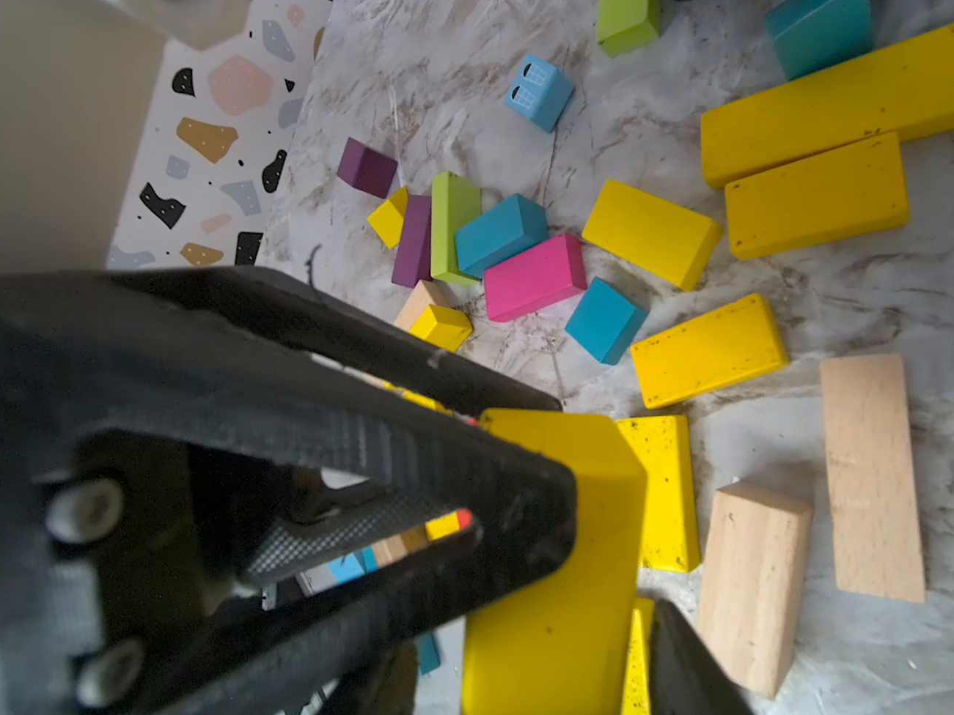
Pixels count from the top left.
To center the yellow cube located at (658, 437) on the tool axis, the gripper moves 5.2 centimeters to the right and 3.9 centimeters down.
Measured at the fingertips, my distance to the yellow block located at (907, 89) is 19.9 centimeters.
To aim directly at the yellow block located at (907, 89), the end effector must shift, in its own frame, up.
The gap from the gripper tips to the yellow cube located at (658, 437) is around 13.0 centimeters.
